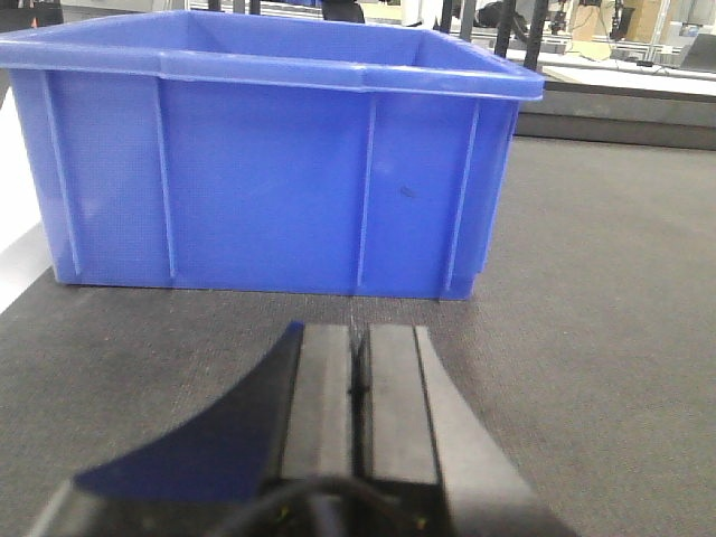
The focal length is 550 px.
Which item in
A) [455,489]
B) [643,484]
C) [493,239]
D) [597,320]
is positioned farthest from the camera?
[493,239]

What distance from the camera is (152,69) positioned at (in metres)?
0.321

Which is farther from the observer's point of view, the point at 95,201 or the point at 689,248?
the point at 689,248

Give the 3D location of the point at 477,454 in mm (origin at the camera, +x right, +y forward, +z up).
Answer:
(18, 77, -29)

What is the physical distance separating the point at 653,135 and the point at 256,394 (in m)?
1.059

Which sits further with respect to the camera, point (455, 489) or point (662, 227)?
point (662, 227)

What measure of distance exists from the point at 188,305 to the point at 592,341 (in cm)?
28.5

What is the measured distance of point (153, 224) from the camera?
0.380 m

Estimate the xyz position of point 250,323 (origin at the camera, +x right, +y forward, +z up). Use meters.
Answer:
(-0.065, 0.375, -0.054)

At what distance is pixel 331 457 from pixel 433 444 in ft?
0.051

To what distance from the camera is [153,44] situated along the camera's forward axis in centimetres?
57.9

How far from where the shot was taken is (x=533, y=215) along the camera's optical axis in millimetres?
621

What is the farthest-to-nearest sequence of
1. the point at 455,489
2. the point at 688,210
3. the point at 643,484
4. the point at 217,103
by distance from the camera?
the point at 688,210
the point at 217,103
the point at 643,484
the point at 455,489

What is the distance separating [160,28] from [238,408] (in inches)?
23.72

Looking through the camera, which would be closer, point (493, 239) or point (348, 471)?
point (348, 471)

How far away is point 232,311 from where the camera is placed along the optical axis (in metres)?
0.387

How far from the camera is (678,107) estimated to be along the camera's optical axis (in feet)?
3.115

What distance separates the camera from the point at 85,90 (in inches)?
13.17

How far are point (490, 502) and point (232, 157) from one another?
32.1 cm

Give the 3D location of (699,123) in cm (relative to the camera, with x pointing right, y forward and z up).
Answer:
(61.1, 96.0, 20.8)

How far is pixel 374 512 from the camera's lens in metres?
0.069

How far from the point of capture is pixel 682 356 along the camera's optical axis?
1.266ft

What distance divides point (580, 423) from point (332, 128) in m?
0.229
